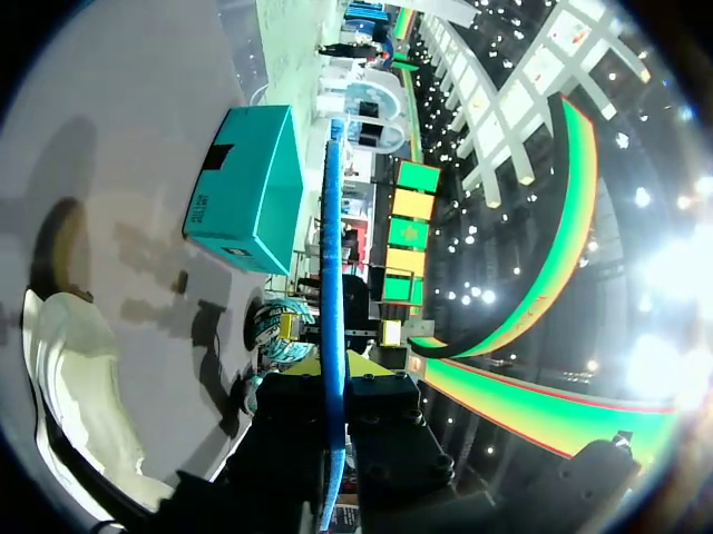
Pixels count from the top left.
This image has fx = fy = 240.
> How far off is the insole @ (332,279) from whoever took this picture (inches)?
Close to 3.4 in.
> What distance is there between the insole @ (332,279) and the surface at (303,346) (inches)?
They're about 28.4 in apart.
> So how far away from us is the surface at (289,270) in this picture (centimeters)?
About 68.7 cm from the camera.
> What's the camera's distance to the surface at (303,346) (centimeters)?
74.3 cm or so.
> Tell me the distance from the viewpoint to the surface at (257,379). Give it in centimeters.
Looks like 64.0 cm.
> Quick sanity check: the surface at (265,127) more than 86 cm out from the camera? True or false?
False.
